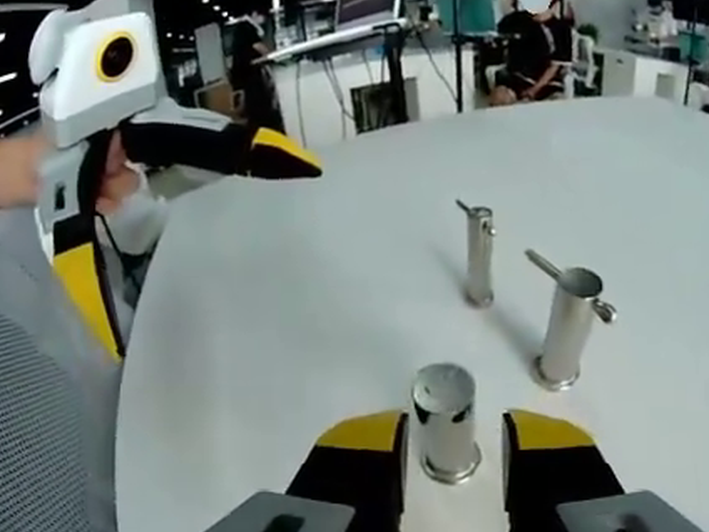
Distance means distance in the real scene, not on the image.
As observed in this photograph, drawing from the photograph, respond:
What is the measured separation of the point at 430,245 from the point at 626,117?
1.790 ft

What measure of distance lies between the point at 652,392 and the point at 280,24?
464.1 centimetres

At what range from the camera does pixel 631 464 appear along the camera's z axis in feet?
0.340

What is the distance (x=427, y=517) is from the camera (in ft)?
0.389

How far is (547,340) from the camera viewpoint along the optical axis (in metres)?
0.140

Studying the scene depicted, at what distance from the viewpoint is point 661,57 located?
7.685 feet

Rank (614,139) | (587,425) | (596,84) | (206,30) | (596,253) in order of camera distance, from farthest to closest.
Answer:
(206,30)
(596,84)
(614,139)
(596,253)
(587,425)

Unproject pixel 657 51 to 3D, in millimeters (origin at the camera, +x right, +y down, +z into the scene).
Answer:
(3311, -2555, 2388)

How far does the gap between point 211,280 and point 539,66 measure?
230.6 centimetres

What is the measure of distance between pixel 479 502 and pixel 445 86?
2085 mm

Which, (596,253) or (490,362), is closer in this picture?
(490,362)

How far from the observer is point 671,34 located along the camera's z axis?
2.112 m

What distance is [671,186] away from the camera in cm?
26.9

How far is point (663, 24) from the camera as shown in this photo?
217.1 centimetres

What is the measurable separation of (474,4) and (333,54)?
1.212m

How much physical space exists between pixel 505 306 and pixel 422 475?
0.377 feet

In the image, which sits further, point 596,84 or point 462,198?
point 596,84

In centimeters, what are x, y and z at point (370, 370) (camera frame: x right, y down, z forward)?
(0.7, 5.7, 18.9)

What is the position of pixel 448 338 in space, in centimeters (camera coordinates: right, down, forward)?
(5.2, 4.2, 19.3)

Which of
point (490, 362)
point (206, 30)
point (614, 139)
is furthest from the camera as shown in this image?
point (206, 30)

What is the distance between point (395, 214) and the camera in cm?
31.7

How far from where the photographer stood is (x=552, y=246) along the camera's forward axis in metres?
0.236

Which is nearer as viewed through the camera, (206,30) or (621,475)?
(621,475)
